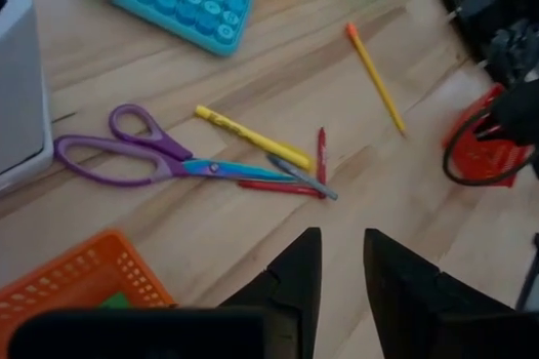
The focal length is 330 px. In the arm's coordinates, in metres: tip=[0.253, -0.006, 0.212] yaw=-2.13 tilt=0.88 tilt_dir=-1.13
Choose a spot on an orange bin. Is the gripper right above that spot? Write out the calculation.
Orange bin: pixel (100, 270)
Going straight down, the gripper lands at: (187, 285)
Gap right in the picture ~ -0.066 m
Gap up in the picture ~ 0.009 m
Picture right, in the arm's axes = (cos(yaw), sin(yaw)) = (cos(-2.13), sin(-2.13)) = (-0.531, -0.848)
Picture up, in the arm's axes = (-sin(yaw), cos(yaw)) = (0.848, -0.531)
Move = gap right * picture right + gap up * picture up = -0.066 * (-0.531, -0.848) + 0.009 * (0.848, -0.531) = (0.043, 0.051) m
Target = tip + move = (0.253, -0.006) + (0.043, 0.051) = (0.296, 0.045) m
Length of the move = sqrt(0.043**2 + 0.051**2) = 0.067 m
Lined up (within 0.02 m)? 0.067 >= 0.02, so no
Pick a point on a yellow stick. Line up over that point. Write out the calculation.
Yellow stick: pixel (262, 142)
Going straight down, the gripper lands at: (187, 285)
Gap right in the picture ~ 0.052 m
Gap up in the picture ~ 0.145 m
Picture right, in the arm's axes = (cos(yaw), sin(yaw)) = (cos(-2.13), sin(-2.13)) = (-0.531, -0.848)
Picture up, in the arm's axes = (-sin(yaw), cos(yaw)) = (0.848, -0.531)
Move = gap right * picture right + gap up * picture up = 0.052 * (-0.531, -0.848) + 0.145 * (0.848, -0.531) = (0.095, -0.121) m
Target = tip + move = (0.253, -0.006) + (0.095, -0.121) = (0.348, -0.127) m
Length of the move = sqrt(0.095**2 + (-0.121)**2) = 0.154 m
Lined up before the move (within 0.02 m)? 0.154 >= 0.02, so no
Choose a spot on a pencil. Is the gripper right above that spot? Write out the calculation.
Pencil: pixel (350, 29)
Going straight down, the gripper lands at: (187, 285)
Gap right in the picture ~ 0.167 m
Gap up in the picture ~ 0.351 m
Picture right, in the arm's axes = (cos(yaw), sin(yaw)) = (cos(-2.13), sin(-2.13)) = (-0.531, -0.848)
Picture up, in the arm's axes = (-sin(yaw), cos(yaw)) = (0.848, -0.531)
Move = gap right * picture right + gap up * picture up = 0.167 * (-0.531, -0.848) + 0.351 * (0.848, -0.531) = (0.209, -0.328) m
Target = tip + move = (0.253, -0.006) + (0.209, -0.328) = (0.462, -0.334) m
Length of the move = sqrt(0.209**2 + (-0.328)**2) = 0.389 m
Lined up (within 0.02 m)? 0.389 >= 0.02, so no
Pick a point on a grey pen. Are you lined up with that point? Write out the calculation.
Grey pen: pixel (280, 163)
Going straight down, the gripper lands at: (187, 285)
Gap right in the picture ~ 0.075 m
Gap up in the picture ~ 0.127 m
Picture right, in the arm's axes = (cos(yaw), sin(yaw)) = (cos(-2.13), sin(-2.13)) = (-0.531, -0.848)
Picture up, in the arm's axes = (-sin(yaw), cos(yaw)) = (0.848, -0.531)
Move = gap right * picture right + gap up * picture up = 0.075 * (-0.531, -0.848) + 0.127 * (0.848, -0.531) = (0.068, -0.131) m
Target = tip + move = (0.253, -0.006) + (0.068, -0.131) = (0.321, -0.137) m
Length of the move = sqrt(0.068**2 + (-0.131)**2) = 0.148 m
Lined up (within 0.02 m)? 0.148 >= 0.02, so no
